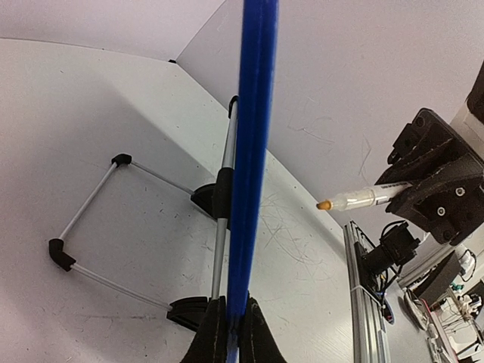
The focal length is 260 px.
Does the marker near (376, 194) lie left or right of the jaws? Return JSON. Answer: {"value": "right"}
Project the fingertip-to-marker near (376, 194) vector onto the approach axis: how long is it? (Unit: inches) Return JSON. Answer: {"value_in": 1.8}
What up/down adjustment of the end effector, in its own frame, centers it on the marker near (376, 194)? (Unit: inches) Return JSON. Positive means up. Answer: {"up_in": 1.0}
